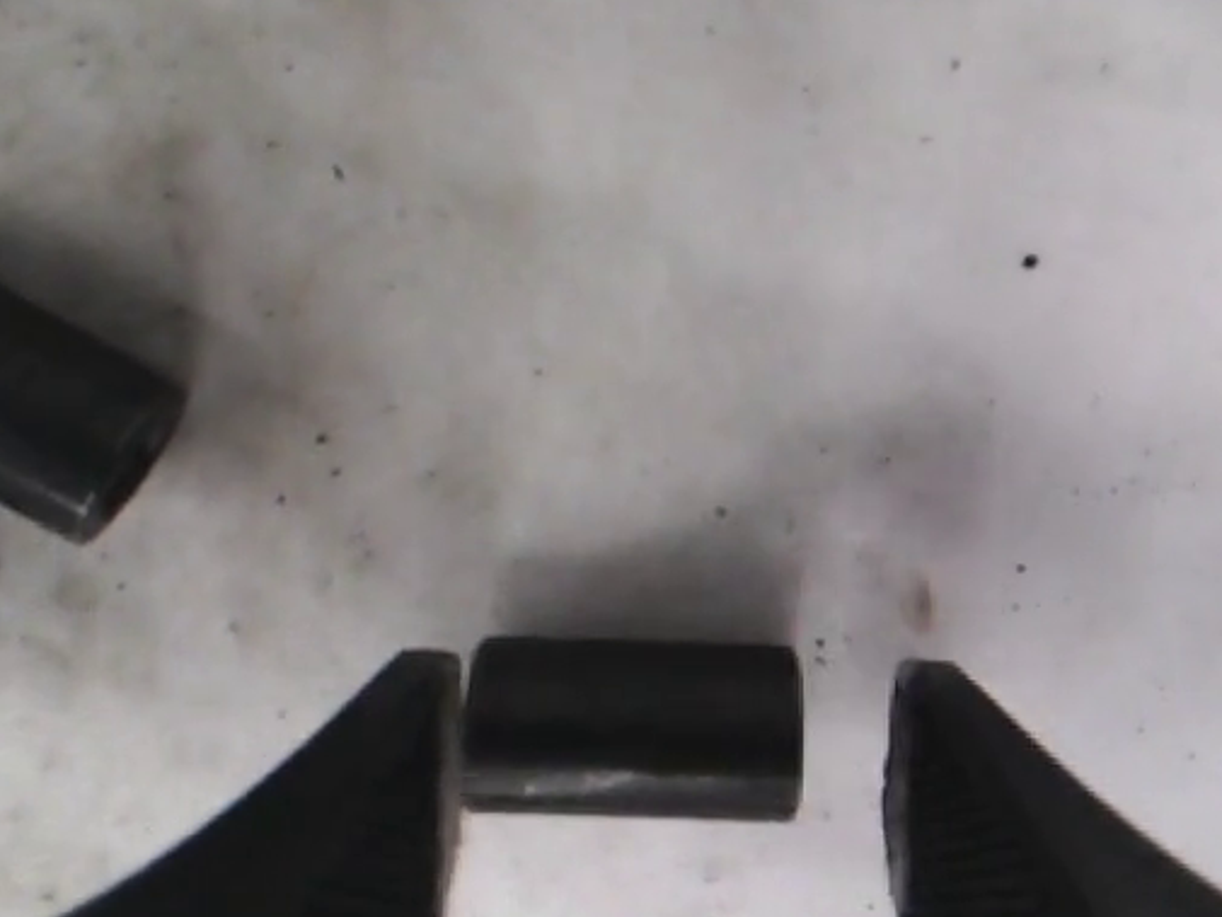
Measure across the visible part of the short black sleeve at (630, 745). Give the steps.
Physical size ≈ 1.7 cm
Edge pixels: (628, 814), (634, 640)
Size in pixels = √((634 − 628)² + (814 − 640)²) = 174 px
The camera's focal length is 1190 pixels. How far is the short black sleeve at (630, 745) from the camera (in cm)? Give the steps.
Depth = focal length × physical size / size in pixels = 1190 × 1.7 / 174 = 11.6 cm
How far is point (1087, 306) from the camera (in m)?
0.12
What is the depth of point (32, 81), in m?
0.11
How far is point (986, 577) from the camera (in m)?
0.13
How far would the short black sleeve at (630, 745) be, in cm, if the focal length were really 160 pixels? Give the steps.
Depth = focal length × physical size / size in pixels = 160 × 1.7 / 174 = 1.6 cm
